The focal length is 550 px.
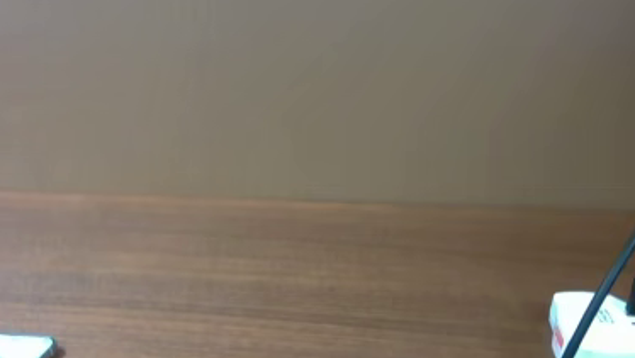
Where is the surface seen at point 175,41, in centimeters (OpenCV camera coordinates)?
(-15.4, -14.9, 61.7)

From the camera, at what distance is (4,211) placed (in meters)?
0.661

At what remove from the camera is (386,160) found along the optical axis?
63.2cm

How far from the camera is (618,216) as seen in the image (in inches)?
23.42

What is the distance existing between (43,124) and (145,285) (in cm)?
30.4

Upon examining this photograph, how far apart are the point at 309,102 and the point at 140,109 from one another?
0.201 metres

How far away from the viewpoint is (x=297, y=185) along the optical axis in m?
0.660

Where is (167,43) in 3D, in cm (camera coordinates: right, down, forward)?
(-16.4, -14.8, 61.9)

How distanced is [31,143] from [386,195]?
1.447ft

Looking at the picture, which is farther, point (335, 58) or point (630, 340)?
point (335, 58)

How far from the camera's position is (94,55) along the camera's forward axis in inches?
25.08

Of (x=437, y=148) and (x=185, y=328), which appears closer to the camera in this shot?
(x=185, y=328)

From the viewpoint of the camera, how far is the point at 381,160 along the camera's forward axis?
24.93 inches

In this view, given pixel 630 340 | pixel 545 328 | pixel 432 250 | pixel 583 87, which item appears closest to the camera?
pixel 630 340

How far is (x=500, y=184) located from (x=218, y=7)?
36.5 centimetres

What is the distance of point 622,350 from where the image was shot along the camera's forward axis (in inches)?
12.33

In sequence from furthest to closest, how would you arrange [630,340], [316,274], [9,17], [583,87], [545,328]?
[9,17], [583,87], [316,274], [545,328], [630,340]

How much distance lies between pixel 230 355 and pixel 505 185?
37.9 cm

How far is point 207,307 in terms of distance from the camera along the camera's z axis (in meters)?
0.457

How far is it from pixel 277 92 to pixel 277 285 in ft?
0.768

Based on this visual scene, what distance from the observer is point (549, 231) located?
565mm

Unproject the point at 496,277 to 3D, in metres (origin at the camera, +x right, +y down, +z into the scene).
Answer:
(0.161, 0.089, 0.486)

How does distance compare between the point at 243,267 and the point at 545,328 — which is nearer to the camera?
the point at 545,328
